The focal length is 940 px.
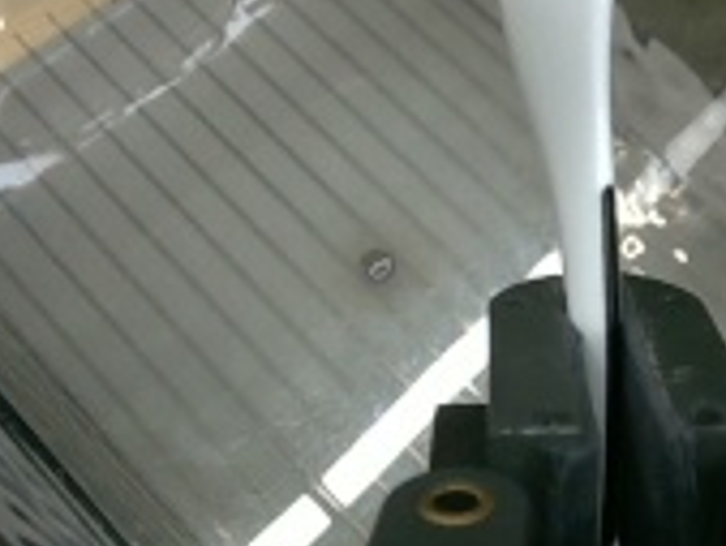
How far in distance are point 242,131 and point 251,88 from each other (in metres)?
0.013

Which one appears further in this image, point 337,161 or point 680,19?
point 337,161

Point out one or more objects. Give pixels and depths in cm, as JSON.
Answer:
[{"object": "thin white spoon", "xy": [560, 32], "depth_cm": 8.2}]

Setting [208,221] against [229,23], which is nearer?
[208,221]

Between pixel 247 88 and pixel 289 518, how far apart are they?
0.377 ft

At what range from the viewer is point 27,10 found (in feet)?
0.894

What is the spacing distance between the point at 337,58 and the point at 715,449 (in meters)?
0.207

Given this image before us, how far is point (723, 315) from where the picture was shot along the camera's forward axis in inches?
8.79

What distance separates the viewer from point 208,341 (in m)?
0.232

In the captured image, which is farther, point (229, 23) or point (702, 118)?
point (229, 23)

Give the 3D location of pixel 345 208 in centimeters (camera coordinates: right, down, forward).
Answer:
(-0.3, -1.6, 24.3)

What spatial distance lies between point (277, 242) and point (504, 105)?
71 millimetres

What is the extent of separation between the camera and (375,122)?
25.2 cm

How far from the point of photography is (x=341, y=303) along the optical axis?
0.764 ft

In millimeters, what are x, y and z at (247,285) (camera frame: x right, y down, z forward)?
(-27, 3, 237)

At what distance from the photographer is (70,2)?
0.896ft

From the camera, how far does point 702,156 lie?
0.766ft

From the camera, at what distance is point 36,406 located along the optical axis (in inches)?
8.99
